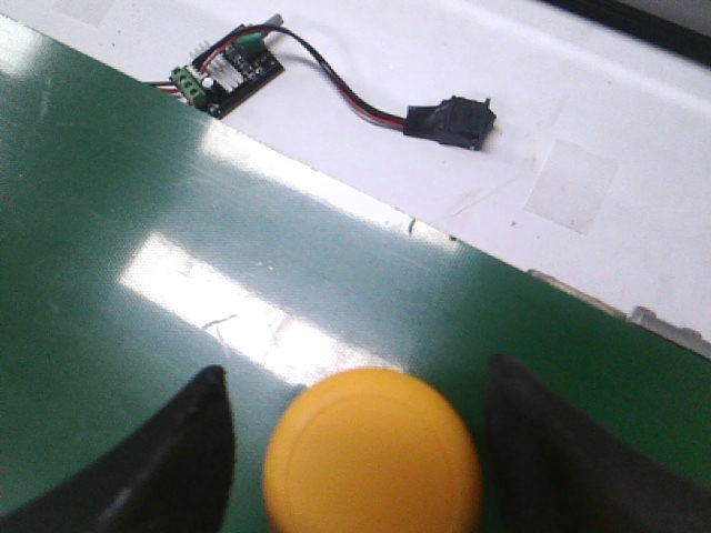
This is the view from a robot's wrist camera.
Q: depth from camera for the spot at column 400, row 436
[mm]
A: It's 110 millimeters away.
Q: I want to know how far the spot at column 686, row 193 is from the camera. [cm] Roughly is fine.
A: That's 26 centimeters.
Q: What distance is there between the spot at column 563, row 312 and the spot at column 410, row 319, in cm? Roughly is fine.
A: Around 5 centimeters.
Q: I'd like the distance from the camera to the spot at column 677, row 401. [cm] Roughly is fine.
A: Its depth is about 16 centimeters.
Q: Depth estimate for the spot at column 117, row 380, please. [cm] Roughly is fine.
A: I'd say 18 centimeters.
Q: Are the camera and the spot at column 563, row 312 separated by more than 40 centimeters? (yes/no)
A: No.
